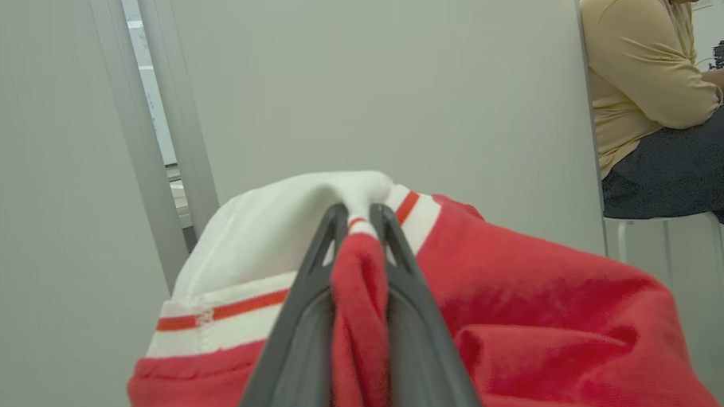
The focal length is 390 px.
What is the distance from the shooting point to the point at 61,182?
403 mm

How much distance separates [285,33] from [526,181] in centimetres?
58.9

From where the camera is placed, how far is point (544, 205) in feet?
2.909

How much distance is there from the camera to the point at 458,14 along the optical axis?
733 millimetres

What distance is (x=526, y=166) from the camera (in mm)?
850

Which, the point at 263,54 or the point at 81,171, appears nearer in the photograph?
the point at 81,171

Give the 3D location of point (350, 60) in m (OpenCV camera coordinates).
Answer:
(-0.018, -0.224, 0.603)

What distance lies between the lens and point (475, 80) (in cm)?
76.0

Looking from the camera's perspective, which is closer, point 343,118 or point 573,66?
point 343,118

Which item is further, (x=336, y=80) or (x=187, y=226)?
(x=336, y=80)

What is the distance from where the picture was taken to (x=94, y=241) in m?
0.421

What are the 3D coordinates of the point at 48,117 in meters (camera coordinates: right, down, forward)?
(-0.340, -0.093, 0.394)

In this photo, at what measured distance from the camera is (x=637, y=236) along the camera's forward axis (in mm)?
1137

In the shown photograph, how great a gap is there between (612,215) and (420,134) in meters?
0.765

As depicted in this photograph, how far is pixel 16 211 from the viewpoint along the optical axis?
38.1 cm

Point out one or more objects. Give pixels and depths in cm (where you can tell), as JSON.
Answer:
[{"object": "garment", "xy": [549, 369]}, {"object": "person", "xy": [700, 82], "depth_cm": 93.5}]

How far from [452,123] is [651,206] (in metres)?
0.728

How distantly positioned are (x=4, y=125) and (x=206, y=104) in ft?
0.697
